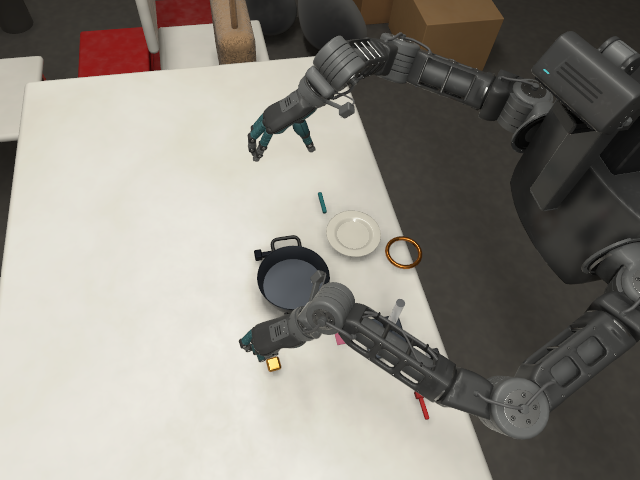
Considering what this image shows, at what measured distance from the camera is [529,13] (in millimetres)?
3336

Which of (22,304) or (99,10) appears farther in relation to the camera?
(99,10)

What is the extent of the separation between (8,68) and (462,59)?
2.294 meters

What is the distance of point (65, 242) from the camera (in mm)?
1288

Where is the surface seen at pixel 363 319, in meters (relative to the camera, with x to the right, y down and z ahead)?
(0.076, 0.139, 0.861)

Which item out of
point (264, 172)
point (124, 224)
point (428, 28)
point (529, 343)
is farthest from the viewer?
point (428, 28)

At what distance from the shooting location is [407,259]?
1.327 metres

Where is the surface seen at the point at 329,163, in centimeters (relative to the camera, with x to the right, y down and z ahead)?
(2.9, -23.1, 149.0)

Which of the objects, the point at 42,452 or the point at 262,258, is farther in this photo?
the point at 262,258

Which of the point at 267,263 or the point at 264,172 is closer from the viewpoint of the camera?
the point at 267,263

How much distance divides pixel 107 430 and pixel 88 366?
15.5 cm

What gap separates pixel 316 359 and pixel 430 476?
0.347 metres

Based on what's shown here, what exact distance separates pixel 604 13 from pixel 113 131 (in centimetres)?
342.7

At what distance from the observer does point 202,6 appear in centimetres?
261.9

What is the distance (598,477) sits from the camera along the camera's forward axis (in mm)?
1798

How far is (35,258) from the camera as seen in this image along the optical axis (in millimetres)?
1258

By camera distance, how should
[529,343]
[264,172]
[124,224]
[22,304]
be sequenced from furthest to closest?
[529,343] > [264,172] > [124,224] > [22,304]

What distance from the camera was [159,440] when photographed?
104.8 cm

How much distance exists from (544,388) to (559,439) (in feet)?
4.194

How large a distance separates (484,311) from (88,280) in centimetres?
157.8

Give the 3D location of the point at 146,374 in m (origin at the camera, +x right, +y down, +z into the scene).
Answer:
(-0.393, 0.305, 1.120)

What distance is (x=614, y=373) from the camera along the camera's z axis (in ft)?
6.608

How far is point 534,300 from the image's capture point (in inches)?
85.43
